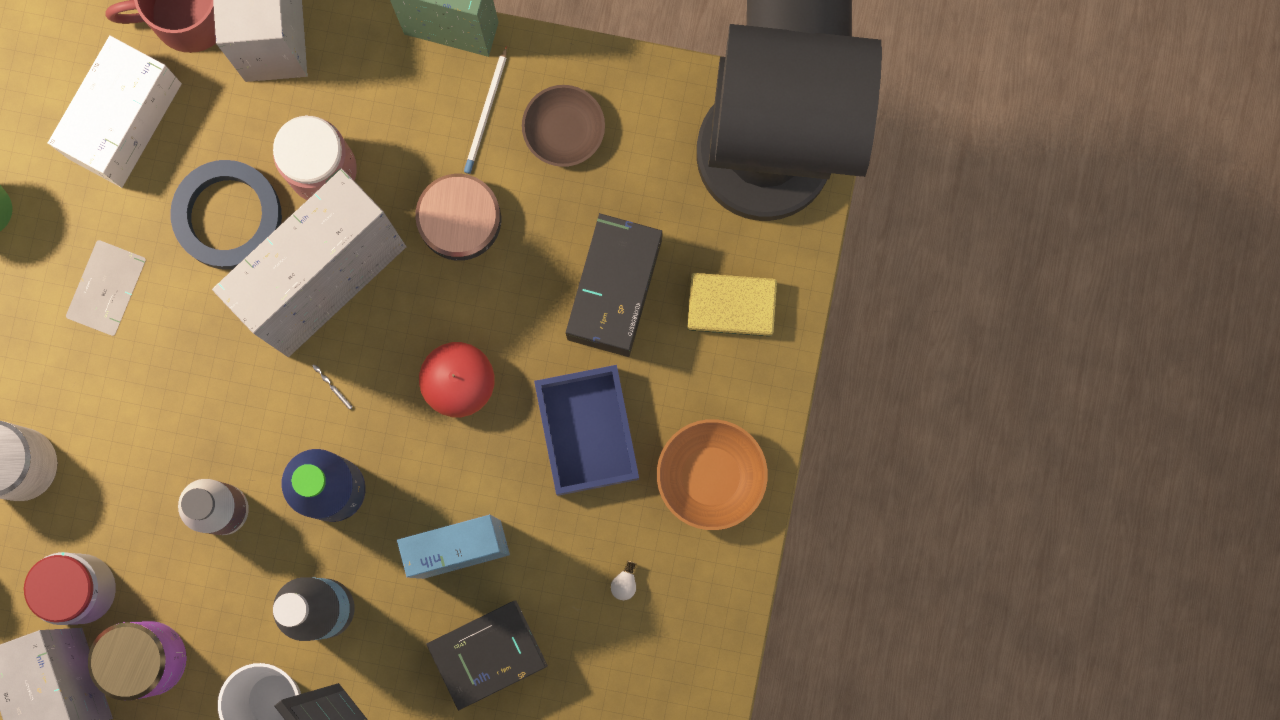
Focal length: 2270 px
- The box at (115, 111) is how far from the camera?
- 2.24 m
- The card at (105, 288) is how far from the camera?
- 2.31 m
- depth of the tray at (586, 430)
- 2.29 m
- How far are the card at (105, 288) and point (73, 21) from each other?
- 0.28 m
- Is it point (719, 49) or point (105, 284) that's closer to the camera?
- point (105, 284)
